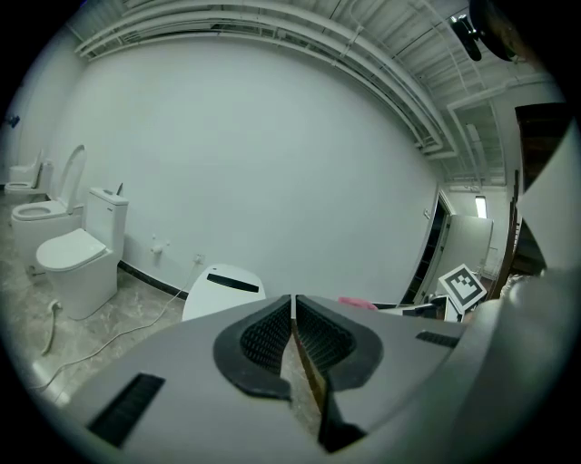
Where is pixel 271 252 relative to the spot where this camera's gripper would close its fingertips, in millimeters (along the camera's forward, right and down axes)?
(925, -149, 109)

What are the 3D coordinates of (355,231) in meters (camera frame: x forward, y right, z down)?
(1.177, 0.592, 0.003)

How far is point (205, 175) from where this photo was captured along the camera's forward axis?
33.49 inches

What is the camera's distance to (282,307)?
9.4 centimetres

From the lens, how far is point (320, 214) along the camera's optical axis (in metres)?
1.078

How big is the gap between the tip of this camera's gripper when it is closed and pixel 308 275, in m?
1.083

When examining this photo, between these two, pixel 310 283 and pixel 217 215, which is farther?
pixel 310 283

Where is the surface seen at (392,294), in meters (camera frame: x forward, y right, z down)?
(1.469, 1.349, 0.833)

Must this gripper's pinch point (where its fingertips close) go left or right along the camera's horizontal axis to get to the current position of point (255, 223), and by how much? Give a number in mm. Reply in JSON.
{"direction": "left", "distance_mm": 261}

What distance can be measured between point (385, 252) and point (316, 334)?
160.3 centimetres

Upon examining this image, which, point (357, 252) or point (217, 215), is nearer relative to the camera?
point (217, 215)

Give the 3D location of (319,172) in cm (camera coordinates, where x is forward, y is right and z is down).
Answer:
(102.7, 22.8, -46.7)

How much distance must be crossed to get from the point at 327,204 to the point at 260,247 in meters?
0.633

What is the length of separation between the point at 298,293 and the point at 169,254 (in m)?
1.117

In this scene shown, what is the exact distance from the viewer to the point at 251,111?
84.0 cm

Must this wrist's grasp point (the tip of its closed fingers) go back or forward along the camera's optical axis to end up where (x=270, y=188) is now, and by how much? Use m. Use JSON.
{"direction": "forward", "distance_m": 0.856}

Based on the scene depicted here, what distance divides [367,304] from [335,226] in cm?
97.7

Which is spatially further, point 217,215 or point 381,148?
point 381,148

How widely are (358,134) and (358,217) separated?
78.9 cm

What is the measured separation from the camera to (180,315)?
0.771m

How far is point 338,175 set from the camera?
1.064 meters

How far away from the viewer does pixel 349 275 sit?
4.053 feet

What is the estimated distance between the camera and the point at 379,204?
1202mm

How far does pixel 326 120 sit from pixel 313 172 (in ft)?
1.678

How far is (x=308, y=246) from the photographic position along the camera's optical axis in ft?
3.590
